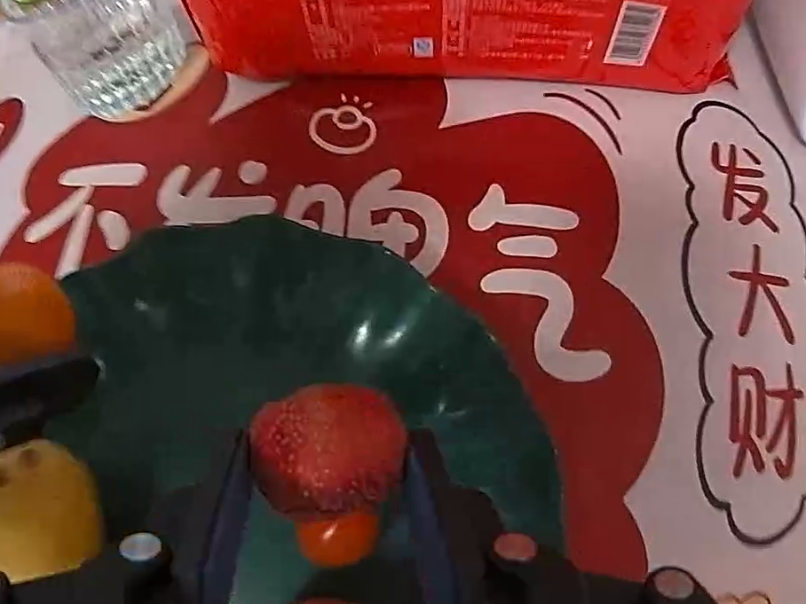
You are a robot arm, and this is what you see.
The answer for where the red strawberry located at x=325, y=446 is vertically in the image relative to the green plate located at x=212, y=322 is down.
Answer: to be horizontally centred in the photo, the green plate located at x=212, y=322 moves right.
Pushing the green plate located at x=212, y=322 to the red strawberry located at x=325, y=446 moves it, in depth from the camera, closer
